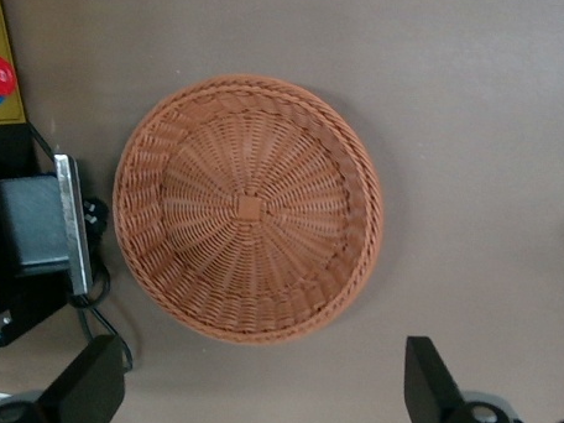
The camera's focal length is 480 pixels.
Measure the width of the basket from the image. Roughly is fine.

~29 centimetres

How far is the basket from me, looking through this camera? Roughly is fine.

~55 centimetres

